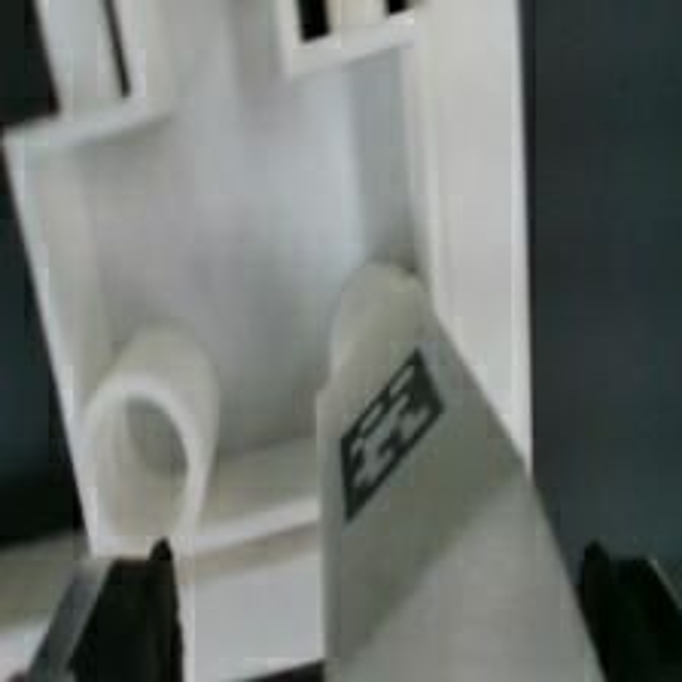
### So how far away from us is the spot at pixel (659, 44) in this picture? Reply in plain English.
Looks like 14.6 centimetres.

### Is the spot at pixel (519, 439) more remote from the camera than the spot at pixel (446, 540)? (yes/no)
Yes.

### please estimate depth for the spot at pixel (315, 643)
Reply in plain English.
That's 14.4 centimetres.

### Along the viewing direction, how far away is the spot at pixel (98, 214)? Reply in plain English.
Approximately 14.1 centimetres.

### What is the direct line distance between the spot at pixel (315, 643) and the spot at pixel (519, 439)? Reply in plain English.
Best guess: 6.8 centimetres.

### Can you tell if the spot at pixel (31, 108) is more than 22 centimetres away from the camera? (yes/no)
No.

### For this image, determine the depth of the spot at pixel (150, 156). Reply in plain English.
Approximately 13.9 centimetres.

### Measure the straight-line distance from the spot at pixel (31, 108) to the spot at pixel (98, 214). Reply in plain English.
2.4 centimetres or so.

